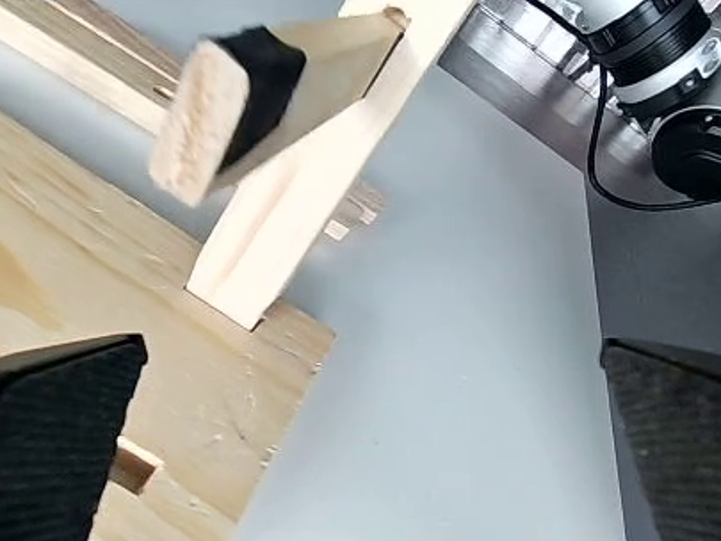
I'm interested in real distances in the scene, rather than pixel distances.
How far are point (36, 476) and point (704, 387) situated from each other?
8.2 centimetres

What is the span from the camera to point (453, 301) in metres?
0.376

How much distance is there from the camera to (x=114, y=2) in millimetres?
420

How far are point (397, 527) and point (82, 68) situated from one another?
299 mm

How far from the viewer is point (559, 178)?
70.0cm

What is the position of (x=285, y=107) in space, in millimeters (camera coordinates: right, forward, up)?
(-17, 125, 37)

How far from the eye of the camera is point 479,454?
28.3 centimetres

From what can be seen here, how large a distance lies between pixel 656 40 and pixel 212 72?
0.344 meters

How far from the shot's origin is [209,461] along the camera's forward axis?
0.177 metres

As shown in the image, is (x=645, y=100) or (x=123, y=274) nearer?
(x=123, y=274)

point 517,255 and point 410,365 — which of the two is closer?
point 410,365

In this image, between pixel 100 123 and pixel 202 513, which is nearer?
pixel 202 513

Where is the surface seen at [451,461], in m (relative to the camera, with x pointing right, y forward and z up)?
(0.047, 0.269, -0.099)

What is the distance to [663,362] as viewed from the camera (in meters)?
0.074

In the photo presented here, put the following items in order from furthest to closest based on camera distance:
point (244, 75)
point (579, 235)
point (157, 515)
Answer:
1. point (579, 235)
2. point (157, 515)
3. point (244, 75)

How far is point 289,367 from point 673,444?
17.1cm

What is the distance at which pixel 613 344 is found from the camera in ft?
0.285

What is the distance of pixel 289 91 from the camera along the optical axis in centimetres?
12.3

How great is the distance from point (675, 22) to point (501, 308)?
211 millimetres

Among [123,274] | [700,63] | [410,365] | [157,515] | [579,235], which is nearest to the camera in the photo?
[157,515]

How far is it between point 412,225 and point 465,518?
231 millimetres

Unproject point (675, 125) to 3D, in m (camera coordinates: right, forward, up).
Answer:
(0.212, 0.372, 0.097)

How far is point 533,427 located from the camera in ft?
1.056
